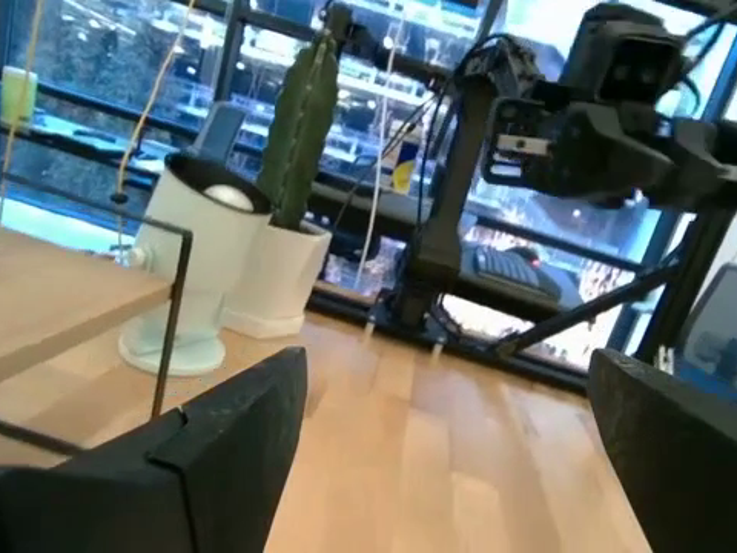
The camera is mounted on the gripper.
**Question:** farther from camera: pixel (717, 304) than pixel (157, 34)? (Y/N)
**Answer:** N.

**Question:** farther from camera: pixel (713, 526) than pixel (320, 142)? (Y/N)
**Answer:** N.

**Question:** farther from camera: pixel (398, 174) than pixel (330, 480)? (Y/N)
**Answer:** Y.

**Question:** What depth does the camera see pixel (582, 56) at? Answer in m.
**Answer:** 0.366 m.

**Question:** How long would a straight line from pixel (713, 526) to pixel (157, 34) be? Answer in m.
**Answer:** 3.784 m.

